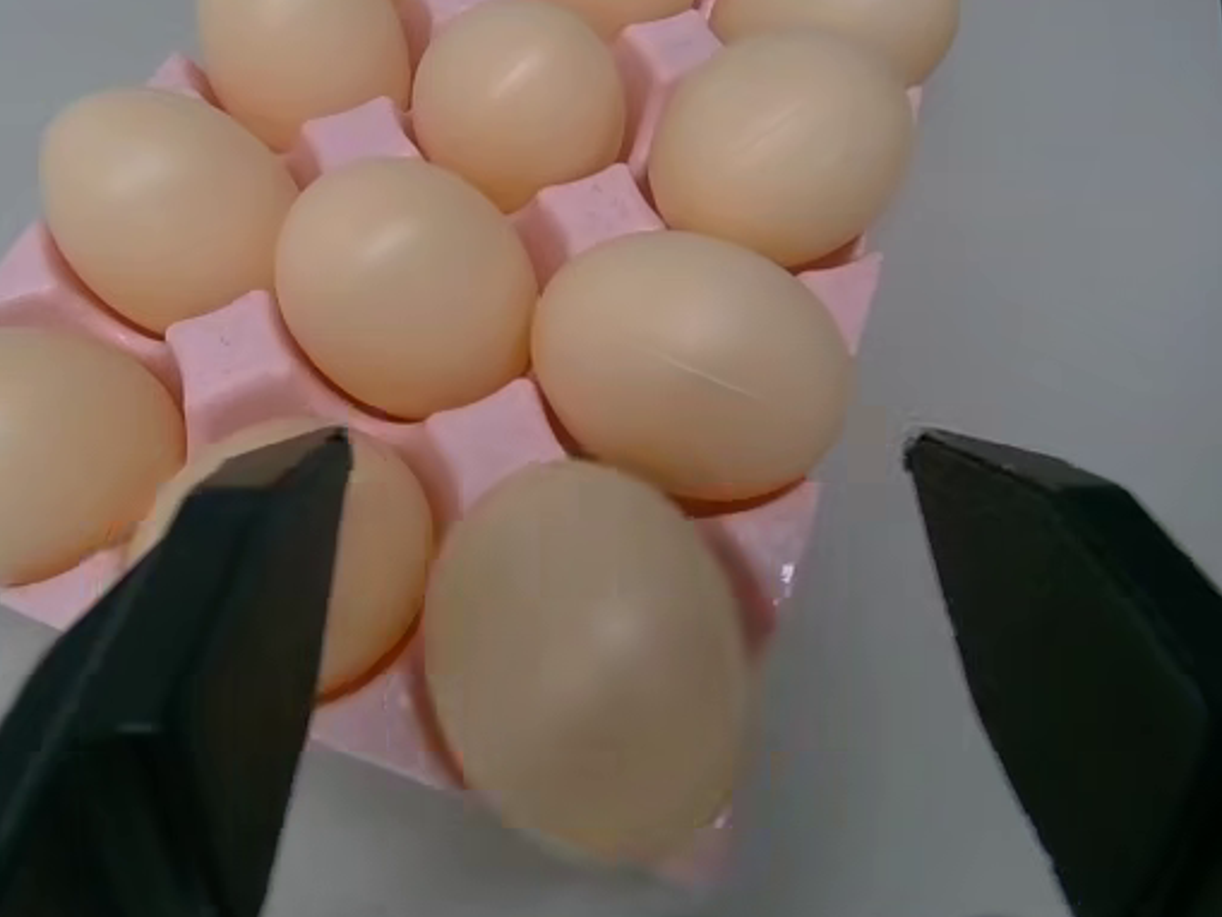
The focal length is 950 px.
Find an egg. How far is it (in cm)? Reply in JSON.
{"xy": [584, 656], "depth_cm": 9.8}
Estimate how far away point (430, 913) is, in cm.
13.1
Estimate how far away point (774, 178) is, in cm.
14.6
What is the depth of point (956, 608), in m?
0.10
